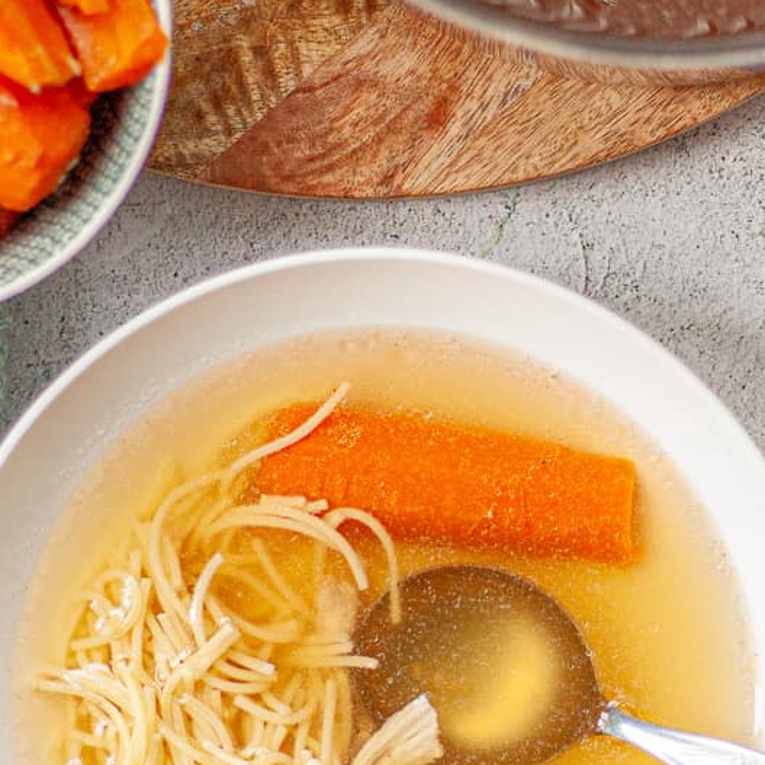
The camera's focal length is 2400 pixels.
the orange carrot chunk seen at (459,484) camera distance	57.7 centimeters.
estimated depth of the spoon bowl seen at (482,667)	58.0 centimeters.
camera range to the spot at (456,729)	58.4 centimeters.
